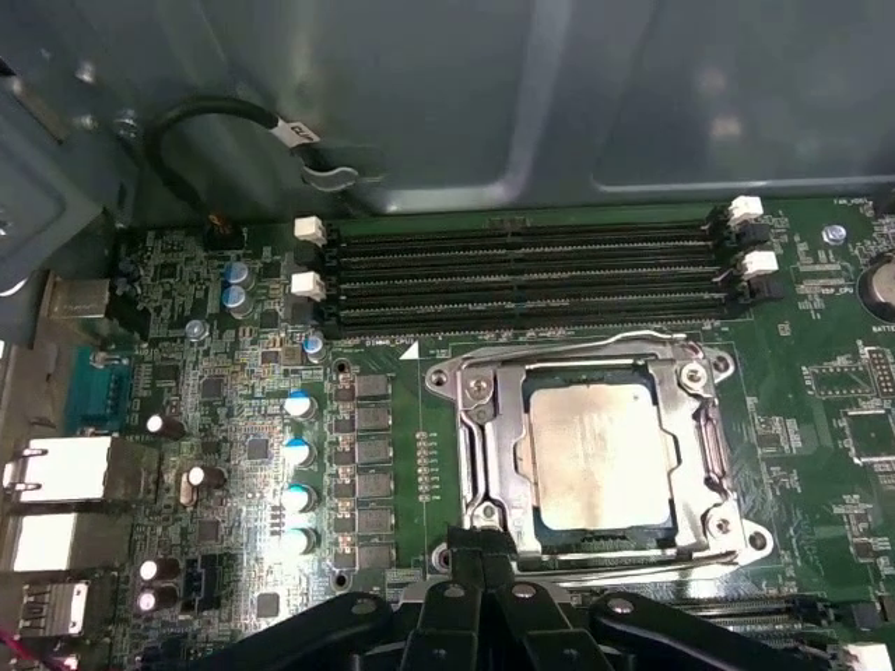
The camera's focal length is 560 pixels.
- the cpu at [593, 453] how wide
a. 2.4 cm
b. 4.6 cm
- b
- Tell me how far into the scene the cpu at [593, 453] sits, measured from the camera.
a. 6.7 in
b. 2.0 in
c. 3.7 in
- a
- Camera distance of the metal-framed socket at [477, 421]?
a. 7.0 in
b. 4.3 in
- a
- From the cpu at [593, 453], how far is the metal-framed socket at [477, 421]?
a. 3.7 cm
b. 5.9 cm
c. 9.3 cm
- a
